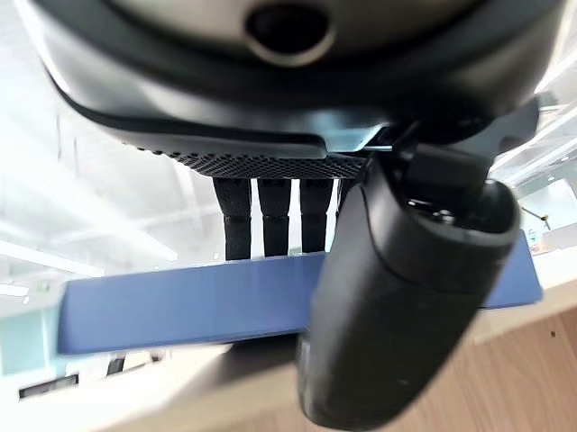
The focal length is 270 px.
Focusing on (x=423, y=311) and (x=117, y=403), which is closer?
(x=423, y=311)

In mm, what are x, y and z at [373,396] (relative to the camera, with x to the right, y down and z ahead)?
(20, 47, 76)

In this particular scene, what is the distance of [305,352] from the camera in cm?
8.5

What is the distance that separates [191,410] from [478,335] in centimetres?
14.5

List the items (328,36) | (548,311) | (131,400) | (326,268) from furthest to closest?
(548,311) > (131,400) > (326,268) > (328,36)

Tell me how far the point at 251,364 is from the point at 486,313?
117 millimetres

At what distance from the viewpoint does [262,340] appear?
0.128 meters

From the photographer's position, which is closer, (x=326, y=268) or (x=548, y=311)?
(x=326, y=268)

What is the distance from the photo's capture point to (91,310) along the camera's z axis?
4.25 inches

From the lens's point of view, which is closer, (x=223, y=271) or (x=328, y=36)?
(x=328, y=36)

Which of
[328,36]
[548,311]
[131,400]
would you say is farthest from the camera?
[548,311]

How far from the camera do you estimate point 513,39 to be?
0.145ft

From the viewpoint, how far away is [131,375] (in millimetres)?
180

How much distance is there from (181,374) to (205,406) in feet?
0.166

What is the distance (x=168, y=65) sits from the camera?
0.050m

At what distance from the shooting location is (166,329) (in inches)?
4.20

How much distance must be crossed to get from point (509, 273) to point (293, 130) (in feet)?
0.383

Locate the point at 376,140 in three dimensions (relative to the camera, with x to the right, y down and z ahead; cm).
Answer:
(1.9, -2.2, 6.9)

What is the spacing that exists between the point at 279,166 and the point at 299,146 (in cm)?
2.7

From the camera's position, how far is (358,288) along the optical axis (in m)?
0.066

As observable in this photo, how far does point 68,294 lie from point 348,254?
0.115m

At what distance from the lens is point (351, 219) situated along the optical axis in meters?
0.068

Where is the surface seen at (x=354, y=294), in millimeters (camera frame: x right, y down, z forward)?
(13, 17, 67)
